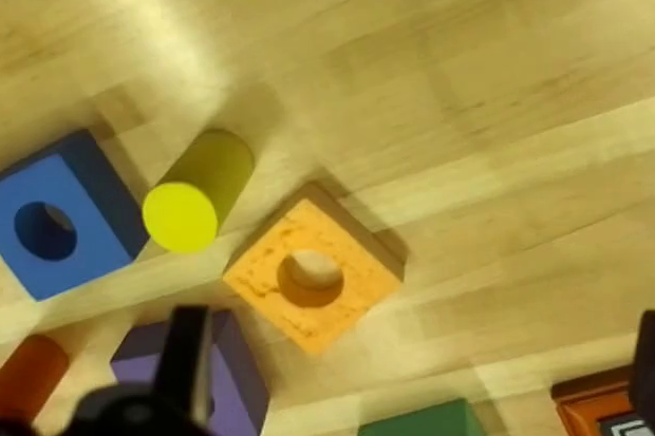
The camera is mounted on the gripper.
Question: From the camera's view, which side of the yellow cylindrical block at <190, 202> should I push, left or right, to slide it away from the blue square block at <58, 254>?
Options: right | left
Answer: left

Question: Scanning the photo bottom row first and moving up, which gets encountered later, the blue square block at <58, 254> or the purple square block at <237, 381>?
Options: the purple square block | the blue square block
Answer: the blue square block

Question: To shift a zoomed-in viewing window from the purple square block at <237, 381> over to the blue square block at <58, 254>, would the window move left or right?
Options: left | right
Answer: left

